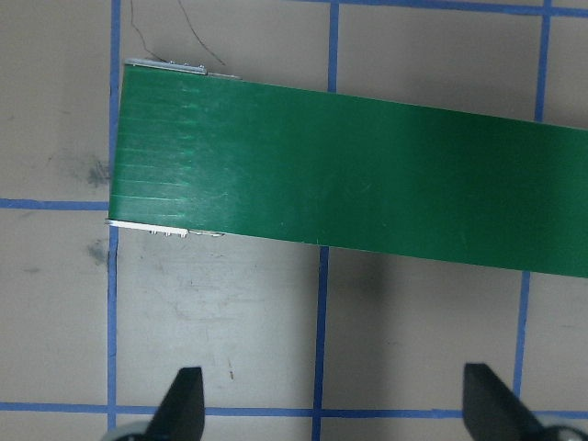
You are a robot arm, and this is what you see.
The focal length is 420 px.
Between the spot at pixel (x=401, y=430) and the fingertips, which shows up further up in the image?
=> In the image, the fingertips appear further up.
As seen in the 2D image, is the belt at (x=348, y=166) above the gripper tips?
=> Yes.
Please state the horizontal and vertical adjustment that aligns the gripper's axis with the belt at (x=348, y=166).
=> It's 3.9 cm to the right and 8.4 cm up.
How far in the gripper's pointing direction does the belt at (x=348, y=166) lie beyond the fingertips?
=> 27.2 cm more.
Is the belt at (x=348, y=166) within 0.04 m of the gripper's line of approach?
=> No
